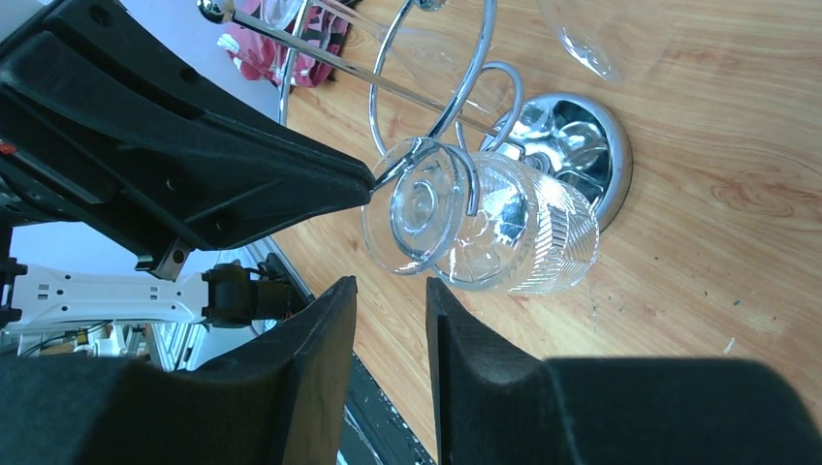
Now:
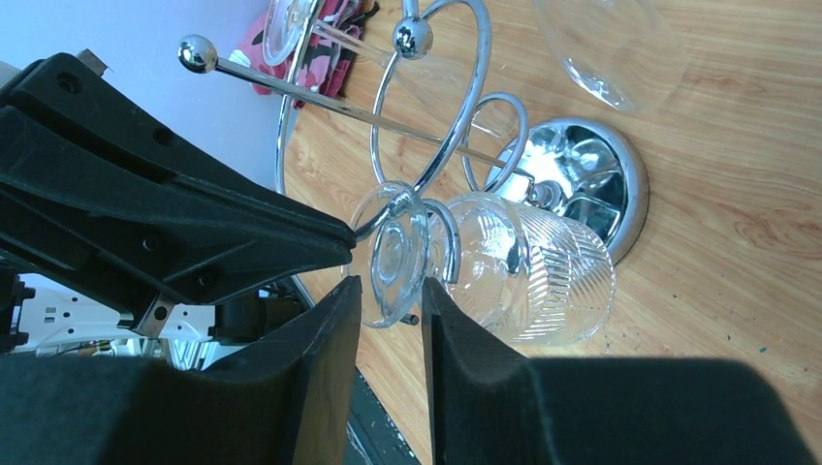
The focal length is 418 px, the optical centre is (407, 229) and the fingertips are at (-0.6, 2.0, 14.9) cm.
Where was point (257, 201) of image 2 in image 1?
[283, 140]
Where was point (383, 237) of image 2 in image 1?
[405, 187]
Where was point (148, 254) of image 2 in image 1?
[171, 194]
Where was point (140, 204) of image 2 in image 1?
[172, 137]
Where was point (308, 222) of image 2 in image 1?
[331, 161]
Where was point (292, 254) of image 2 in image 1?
[312, 195]
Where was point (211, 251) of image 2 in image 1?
[233, 192]
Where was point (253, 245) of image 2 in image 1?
[275, 185]
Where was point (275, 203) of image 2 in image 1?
[300, 143]
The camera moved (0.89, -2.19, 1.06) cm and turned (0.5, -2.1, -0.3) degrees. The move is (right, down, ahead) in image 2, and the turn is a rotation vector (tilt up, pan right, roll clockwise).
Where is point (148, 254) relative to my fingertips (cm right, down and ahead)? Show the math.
Match in image 1: (171, 194)
Lens distortion: small
Without the rotation = (171, 194) rotated by (-0.5, 2.1, 0.3) degrees = (191, 197)
Parallax in y = 197 - 254 = -57 px
Pixels from centre = 197 - 229 = -32 px
Depth = (focal length * move down - pixels from centre * move ahead) / parallax = (418 * (-2.19) - (-32) * 1.06) / (-57) = (-915.42 - (-33.92)) / (-57) = -881.5 / (-57) = 15.5 cm
Right of the camera = (x - centre x) * depth / focal length = (148 - 407) * 15.5 / 418 = -9.6 cm
Down from the camera = (y - centre y) * depth / focal length = (254 - 229) * 15.5 / 418 = 0.9 cm
Offset = (right, down, depth) - fingertips = (-9.6, 0.9, 15.5) - (-0.6, 2.0, 14.9) = (-9.0, -1.1, 0.6) cm
Between the fingers? no
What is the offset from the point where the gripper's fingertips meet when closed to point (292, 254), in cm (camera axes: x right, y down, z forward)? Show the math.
Match in image 1: (312, 195)
Lens distortion: small
Without the rotation = (312, 195) rotated by (-0.5, 2.1, 0.3) degrees = (328, 198)
Parallax in y = 198 - 254 = -56 px
Pixels from centre = 198 - 229 = -31 px
Depth = (focal length * move down - pixels from centre * move ahead) / parallax = (418 * (-2.19) - (-31) * 1.06) / (-56) = (-915.42 - (-32.86)) / (-56) = -882.56 / (-56) = 15.8 cm
Right of the camera = (x - centre x) * depth / focal length = (292 - 407) * 15.8 / 418 = -4.3 cm
Down from the camera = (y - centre y) * depth / focal length = (254 - 229) * 15.8 / 418 = 0.9 cm
Offset = (right, down, depth) - fingertips = (-4.3, 0.9, 15.8) - (-0.6, 2.0, 14.9) = (-3.7, -1.1, 0.9) cm
Between the fingers? maybe
